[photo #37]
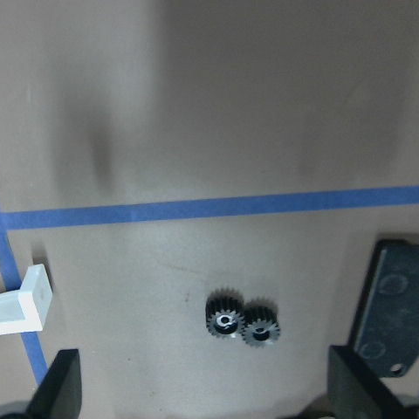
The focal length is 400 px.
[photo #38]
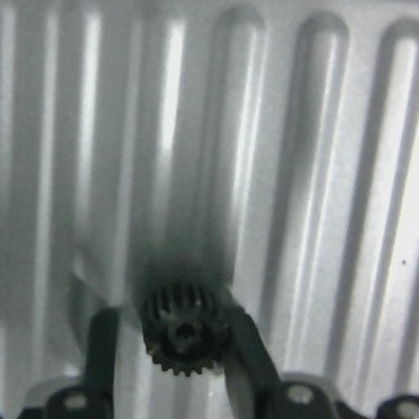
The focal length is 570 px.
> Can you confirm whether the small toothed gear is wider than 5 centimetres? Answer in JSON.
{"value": false}
